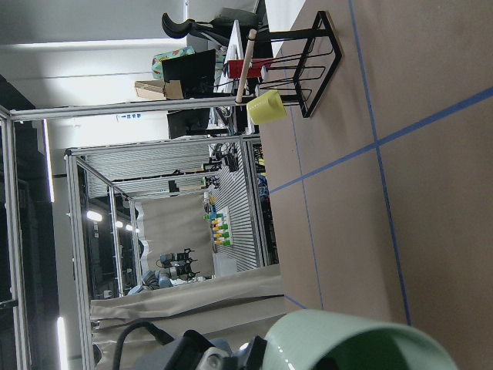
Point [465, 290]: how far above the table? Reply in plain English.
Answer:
It's 0.0 cm up.
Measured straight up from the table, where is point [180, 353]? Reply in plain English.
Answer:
It's 36.7 cm up.
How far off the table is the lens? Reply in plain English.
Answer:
The camera is at 35.5 cm.
